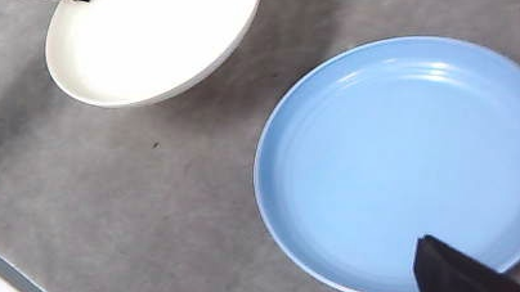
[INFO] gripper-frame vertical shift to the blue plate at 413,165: Down 10.5 cm.
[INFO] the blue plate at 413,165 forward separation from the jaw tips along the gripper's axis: 25.9 cm.
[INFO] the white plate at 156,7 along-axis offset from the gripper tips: 39.8 cm.
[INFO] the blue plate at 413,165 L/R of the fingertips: Right.
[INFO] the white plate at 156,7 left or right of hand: Left.
